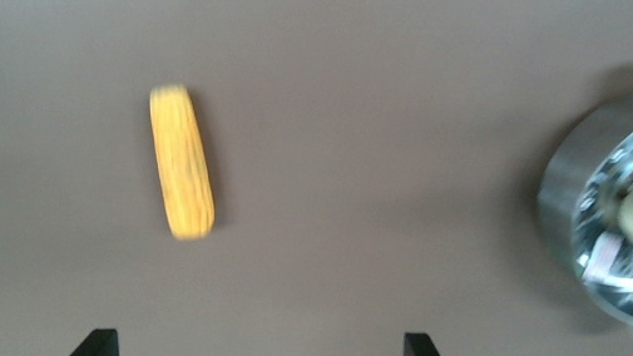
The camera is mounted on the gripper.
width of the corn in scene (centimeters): 4.6
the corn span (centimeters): 15.7
